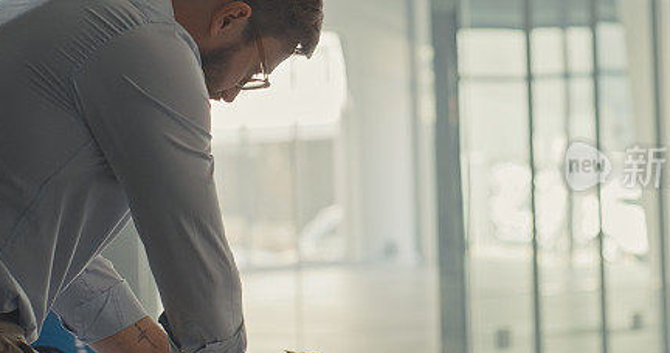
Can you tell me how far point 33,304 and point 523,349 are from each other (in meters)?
5.32

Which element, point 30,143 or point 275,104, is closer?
point 30,143

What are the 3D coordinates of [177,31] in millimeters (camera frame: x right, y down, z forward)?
(-183, -169, 1453)

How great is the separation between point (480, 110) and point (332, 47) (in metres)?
1.68

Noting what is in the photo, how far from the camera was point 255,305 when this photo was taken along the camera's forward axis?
788cm

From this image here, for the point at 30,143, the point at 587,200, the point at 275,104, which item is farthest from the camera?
the point at 275,104

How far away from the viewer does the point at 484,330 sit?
258 inches

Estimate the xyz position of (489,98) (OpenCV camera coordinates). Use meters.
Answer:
(0.80, -0.40, 6.52)

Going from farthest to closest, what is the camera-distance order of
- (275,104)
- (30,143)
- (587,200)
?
(275,104), (587,200), (30,143)

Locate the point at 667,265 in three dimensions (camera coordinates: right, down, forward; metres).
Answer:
(1.73, 0.46, 6.61)

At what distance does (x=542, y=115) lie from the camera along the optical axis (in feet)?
21.2

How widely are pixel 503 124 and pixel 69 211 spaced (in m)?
5.19

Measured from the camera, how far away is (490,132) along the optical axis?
651 cm

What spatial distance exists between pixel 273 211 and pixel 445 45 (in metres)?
1.90

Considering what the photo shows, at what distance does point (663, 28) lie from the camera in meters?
6.59

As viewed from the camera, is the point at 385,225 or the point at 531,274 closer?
the point at 531,274

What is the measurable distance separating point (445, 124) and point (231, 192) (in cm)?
182

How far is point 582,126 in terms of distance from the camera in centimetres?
648

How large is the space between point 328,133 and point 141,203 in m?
6.59

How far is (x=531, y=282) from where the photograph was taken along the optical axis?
651 centimetres

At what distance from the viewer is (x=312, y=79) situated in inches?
311

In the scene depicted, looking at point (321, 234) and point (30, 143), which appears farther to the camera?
point (321, 234)

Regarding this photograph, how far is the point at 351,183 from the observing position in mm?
8112
